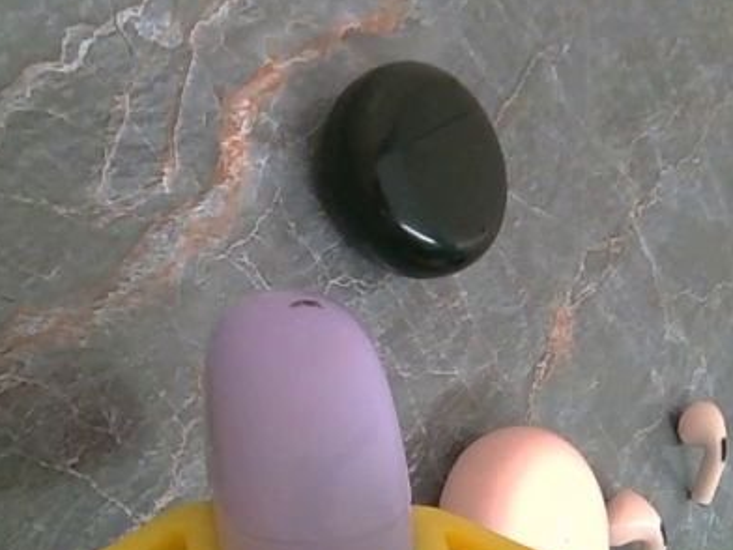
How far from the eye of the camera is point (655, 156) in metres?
0.273

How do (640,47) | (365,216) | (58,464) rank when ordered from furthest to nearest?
(640,47)
(365,216)
(58,464)

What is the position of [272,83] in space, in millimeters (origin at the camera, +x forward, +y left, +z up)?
(160, 21, 42)

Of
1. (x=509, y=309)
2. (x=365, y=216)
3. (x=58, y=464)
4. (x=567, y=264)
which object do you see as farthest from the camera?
(x=567, y=264)

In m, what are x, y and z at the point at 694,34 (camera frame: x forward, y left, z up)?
(0.315, -0.136, 0.100)

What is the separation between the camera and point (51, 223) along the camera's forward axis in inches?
4.80

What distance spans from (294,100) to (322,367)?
0.101 meters

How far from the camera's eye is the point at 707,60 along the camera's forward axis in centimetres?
31.9

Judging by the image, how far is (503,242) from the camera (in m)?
0.205

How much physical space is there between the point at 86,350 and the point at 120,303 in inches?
0.41

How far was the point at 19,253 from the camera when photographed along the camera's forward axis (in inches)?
4.62

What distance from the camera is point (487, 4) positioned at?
219 millimetres

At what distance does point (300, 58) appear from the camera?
0.166m

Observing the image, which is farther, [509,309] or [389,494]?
[509,309]

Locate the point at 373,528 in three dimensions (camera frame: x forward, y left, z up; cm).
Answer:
(7.1, -0.1, -2.4)

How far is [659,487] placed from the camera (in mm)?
237

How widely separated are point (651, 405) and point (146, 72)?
18.6 centimetres

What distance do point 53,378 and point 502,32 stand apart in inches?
6.49

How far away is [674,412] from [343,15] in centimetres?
16.8

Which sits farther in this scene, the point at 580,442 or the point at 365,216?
the point at 580,442

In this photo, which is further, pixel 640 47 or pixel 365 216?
pixel 640 47

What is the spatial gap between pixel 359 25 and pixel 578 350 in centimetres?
11.2

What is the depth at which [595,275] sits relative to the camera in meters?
0.233
